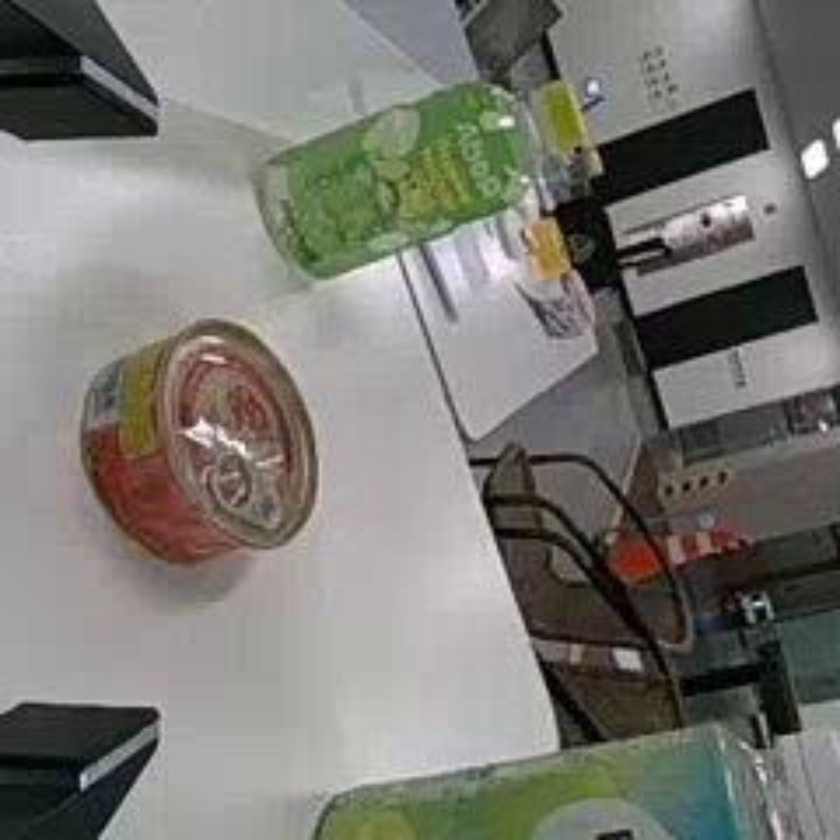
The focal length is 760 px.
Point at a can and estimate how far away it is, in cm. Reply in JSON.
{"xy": [194, 425], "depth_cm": 22.4}
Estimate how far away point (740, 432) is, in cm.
748.5
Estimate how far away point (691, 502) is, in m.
4.807
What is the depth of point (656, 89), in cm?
773.0
